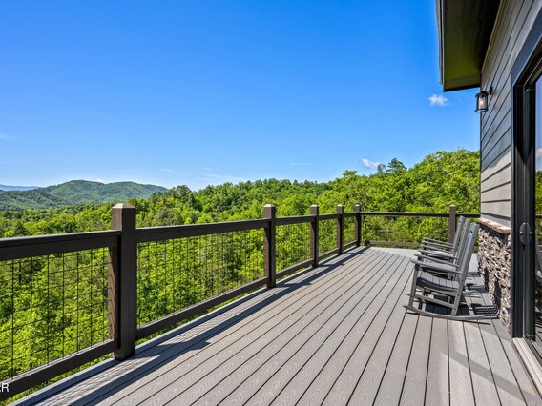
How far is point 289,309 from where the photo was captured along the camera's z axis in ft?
11.9

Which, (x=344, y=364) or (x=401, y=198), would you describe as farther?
(x=401, y=198)

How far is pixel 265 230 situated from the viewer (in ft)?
14.4

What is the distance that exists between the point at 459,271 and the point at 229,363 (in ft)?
7.73

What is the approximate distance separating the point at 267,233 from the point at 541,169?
2.94 m

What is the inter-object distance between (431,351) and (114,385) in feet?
7.56

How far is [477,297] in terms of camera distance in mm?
4164

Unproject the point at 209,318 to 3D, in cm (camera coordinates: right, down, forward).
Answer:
(-63, 118, 333)

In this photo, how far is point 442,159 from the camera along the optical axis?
22.3 metres

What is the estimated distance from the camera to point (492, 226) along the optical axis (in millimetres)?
3590

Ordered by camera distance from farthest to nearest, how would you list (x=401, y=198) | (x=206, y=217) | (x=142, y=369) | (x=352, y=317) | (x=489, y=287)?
(x=206, y=217)
(x=401, y=198)
(x=489, y=287)
(x=352, y=317)
(x=142, y=369)

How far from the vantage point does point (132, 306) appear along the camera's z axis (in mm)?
2482

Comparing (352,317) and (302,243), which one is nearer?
(352,317)

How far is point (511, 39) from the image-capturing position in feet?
9.63

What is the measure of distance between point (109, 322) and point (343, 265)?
4557 millimetres

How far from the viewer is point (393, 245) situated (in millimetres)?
8641

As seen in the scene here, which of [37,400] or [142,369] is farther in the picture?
[142,369]

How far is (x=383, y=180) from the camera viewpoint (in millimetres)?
25783

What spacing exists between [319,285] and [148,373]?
290 centimetres

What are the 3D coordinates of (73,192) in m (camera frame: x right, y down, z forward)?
(-40.08, -2.02, 66.74)

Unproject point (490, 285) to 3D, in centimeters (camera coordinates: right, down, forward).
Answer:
(266, 100, 397)

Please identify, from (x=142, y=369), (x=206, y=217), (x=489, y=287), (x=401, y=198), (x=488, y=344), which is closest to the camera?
(x=142, y=369)

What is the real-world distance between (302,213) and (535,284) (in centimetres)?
3226
